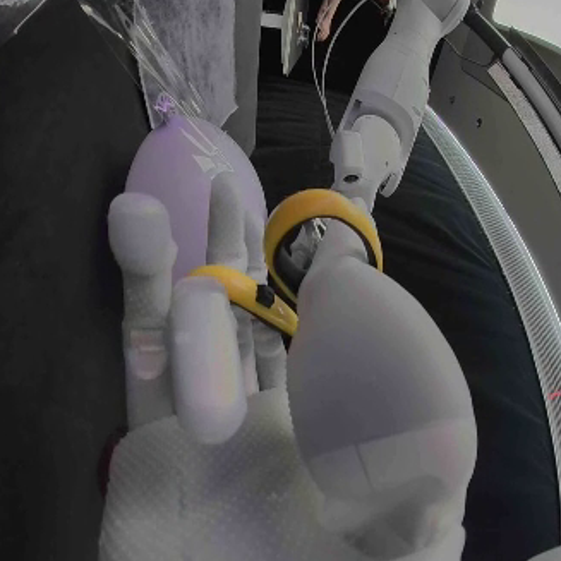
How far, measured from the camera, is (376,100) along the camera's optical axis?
0.787 feet

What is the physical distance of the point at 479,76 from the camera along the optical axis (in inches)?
51.90

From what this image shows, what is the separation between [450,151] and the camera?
5.943 feet

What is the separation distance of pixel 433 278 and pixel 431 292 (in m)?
0.087

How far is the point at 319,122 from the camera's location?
1.784 m

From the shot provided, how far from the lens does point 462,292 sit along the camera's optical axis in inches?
40.68

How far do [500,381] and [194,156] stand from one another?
1.387 metres

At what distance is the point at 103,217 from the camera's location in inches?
7.52

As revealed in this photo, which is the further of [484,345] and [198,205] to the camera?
[484,345]

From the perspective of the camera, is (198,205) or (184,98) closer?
(198,205)

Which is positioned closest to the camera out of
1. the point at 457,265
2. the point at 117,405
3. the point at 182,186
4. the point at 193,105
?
the point at 182,186

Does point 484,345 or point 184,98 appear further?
point 484,345

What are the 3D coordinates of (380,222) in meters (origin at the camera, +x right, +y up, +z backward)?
(0.564, 0.268, -1.216)

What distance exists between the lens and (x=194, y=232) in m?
0.176

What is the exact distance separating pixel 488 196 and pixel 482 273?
629 mm

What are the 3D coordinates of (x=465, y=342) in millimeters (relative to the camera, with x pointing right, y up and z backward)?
(897, -247, -880)

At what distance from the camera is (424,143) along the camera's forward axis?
2.019 m

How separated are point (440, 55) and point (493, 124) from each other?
1416 millimetres

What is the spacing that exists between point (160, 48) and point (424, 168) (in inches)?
83.92

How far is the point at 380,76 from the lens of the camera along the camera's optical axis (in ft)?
0.780

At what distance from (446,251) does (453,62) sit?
2109 mm

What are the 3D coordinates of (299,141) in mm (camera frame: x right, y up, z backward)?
(127, 808, -1553)

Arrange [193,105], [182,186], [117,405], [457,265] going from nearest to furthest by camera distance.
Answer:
1. [182,186]
2. [117,405]
3. [193,105]
4. [457,265]
